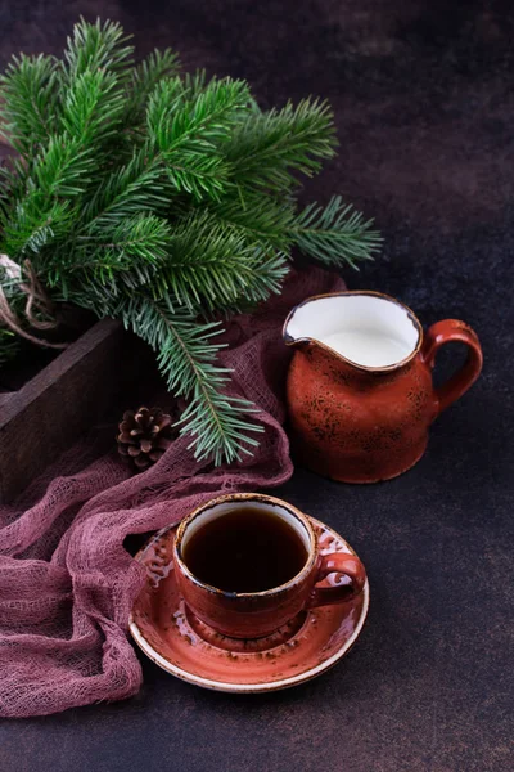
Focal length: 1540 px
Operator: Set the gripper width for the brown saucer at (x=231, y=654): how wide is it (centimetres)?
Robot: About 13.8 centimetres, judging by the image.
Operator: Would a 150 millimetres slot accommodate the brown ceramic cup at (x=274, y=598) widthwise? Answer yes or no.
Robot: yes
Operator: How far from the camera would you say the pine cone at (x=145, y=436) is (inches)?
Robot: Depth: 42.0 inches.
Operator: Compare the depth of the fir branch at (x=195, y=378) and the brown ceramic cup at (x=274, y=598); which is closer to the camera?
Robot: The brown ceramic cup is closer.
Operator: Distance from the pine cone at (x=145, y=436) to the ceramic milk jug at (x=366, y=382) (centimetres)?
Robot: Just about 15.8 centimetres.
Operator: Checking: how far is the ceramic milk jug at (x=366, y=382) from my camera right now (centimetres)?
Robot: I'd say 104.2 centimetres.
